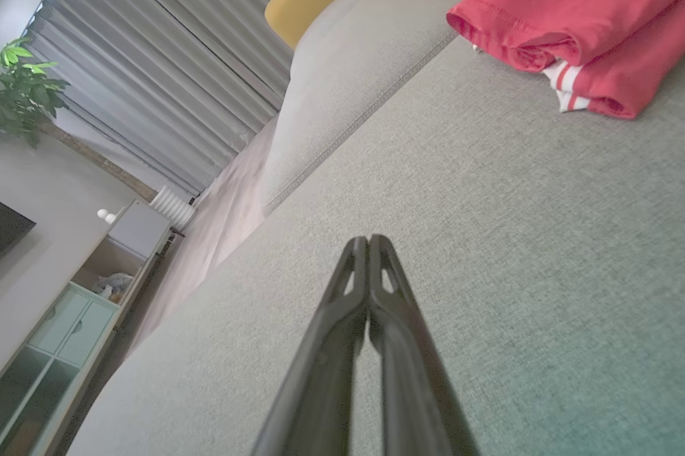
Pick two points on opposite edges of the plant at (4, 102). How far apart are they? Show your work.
Real size ≈ 72.1 cm
Edges: (3, 136), (8, 42)
Size in pixels = √((8 − 3)² + (136 − 42)²) = 94 px
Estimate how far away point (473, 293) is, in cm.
17.0
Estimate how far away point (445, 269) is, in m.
0.187
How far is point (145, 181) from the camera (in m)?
3.577
